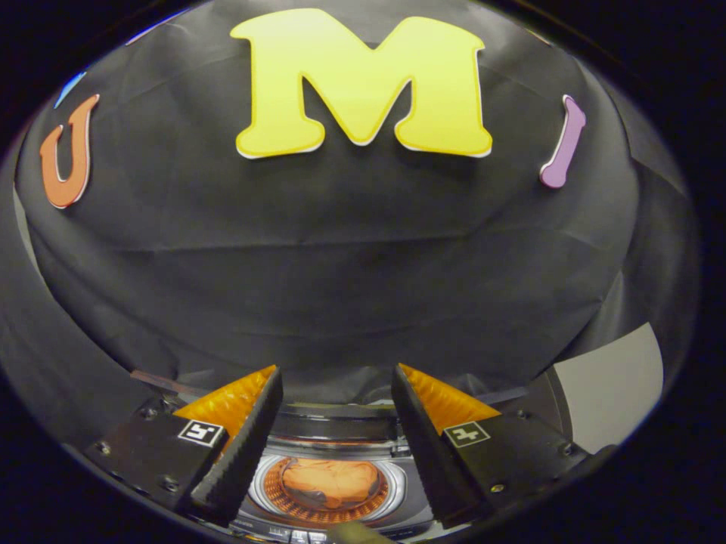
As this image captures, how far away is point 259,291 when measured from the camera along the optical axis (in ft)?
1.510

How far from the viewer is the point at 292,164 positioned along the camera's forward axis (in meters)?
0.301

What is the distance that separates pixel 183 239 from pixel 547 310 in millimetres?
1060

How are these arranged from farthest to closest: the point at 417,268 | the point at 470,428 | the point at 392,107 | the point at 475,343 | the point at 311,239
1. the point at 475,343
2. the point at 417,268
3. the point at 311,239
4. the point at 392,107
5. the point at 470,428

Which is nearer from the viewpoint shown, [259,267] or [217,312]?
[259,267]

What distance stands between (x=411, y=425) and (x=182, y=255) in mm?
479

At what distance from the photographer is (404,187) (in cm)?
35.0

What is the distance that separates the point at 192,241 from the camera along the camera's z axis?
0.358 metres

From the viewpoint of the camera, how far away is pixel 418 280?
0.491 metres

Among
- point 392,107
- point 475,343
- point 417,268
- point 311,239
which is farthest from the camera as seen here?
point 475,343

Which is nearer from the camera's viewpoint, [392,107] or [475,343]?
[392,107]

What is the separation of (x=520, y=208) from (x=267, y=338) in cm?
68.3

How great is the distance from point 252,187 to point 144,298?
0.469 metres

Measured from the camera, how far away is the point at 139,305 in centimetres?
44.4

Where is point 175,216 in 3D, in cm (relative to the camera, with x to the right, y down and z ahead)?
(-32.0, -11.3, 31.8)

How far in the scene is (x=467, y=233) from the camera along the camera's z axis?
0.424 meters

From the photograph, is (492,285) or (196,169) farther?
(492,285)

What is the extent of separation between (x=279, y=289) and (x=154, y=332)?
527 mm

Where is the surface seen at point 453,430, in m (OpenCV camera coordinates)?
(0.038, 0.071, 0.071)

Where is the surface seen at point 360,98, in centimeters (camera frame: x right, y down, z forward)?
(0.4, -26.0, 23.7)

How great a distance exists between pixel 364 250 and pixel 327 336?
29.6cm

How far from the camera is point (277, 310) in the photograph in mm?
508

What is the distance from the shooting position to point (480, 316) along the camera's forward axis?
615 mm
